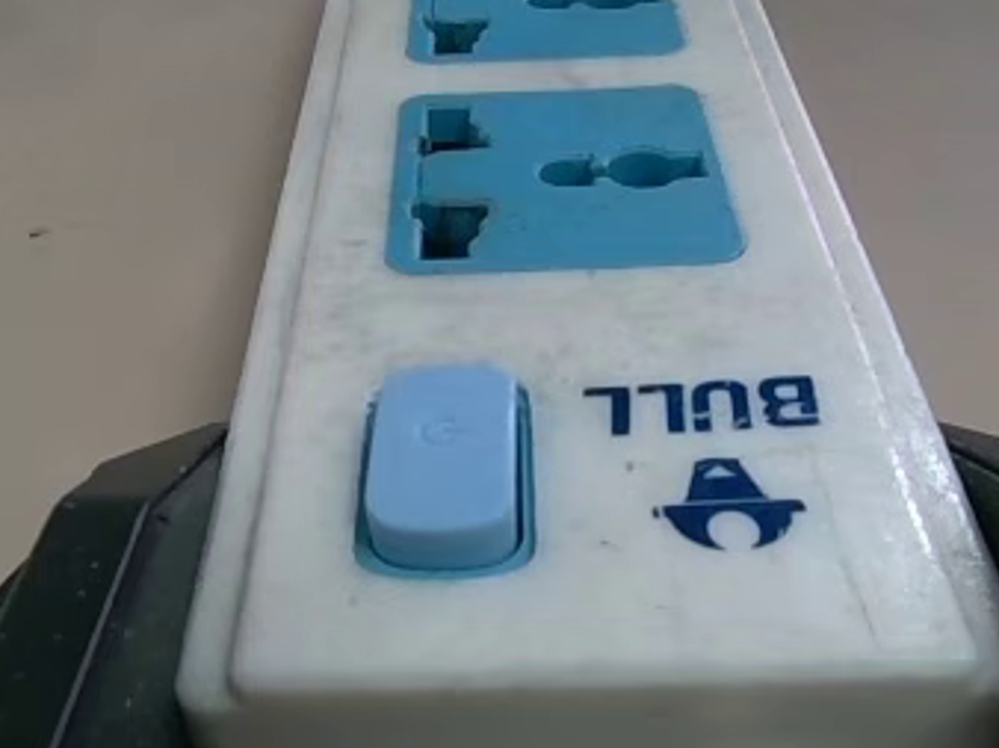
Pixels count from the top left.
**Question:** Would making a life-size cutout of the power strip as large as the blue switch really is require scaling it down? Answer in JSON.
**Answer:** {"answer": "yes"}

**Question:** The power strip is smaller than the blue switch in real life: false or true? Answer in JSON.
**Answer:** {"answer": "false"}

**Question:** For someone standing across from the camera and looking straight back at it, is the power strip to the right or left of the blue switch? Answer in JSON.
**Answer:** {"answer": "left"}

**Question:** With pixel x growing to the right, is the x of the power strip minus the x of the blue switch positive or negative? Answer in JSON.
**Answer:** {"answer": "positive"}

